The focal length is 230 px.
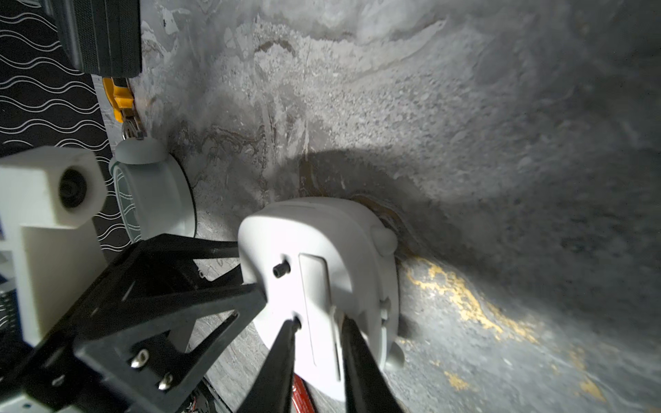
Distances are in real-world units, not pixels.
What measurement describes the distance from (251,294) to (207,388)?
16.28 inches

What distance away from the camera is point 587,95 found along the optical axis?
67mm

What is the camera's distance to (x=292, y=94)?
0.462ft

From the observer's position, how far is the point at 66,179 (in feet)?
0.36

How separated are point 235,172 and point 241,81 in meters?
0.07

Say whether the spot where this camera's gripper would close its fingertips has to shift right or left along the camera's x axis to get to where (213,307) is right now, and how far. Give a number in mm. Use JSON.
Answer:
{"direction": "left", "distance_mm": 58}

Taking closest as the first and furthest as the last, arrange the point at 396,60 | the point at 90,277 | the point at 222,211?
1. the point at 396,60
2. the point at 90,277
3. the point at 222,211

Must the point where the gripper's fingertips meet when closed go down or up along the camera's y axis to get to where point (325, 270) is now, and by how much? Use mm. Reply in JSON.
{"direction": "up", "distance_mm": 23}

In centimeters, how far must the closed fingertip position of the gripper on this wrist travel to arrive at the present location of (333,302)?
1.3

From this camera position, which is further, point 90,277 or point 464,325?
point 90,277

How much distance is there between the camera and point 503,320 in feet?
0.30

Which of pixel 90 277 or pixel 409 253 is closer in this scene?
pixel 409 253

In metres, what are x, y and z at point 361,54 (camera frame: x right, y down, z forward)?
(0.019, -0.065, 0.108)

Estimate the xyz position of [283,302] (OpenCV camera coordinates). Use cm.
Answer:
(-2.0, 5.0, 12.5)

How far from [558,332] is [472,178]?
0.194ft

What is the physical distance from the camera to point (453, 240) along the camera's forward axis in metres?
0.10

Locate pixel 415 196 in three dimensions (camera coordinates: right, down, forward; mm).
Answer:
(44, -2, 106)

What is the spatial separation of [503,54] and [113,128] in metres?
0.65

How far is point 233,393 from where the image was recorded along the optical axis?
12.95 inches

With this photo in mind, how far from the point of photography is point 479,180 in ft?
0.29

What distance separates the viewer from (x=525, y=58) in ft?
0.24

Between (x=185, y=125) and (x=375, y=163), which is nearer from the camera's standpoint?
(x=375, y=163)

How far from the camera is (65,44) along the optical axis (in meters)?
0.25

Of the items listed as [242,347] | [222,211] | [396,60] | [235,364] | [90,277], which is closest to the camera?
[396,60]

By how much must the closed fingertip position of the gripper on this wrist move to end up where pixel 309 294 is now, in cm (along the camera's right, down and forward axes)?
(-0.6, -1.0, 1.4)

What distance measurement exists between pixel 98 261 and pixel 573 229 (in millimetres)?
232
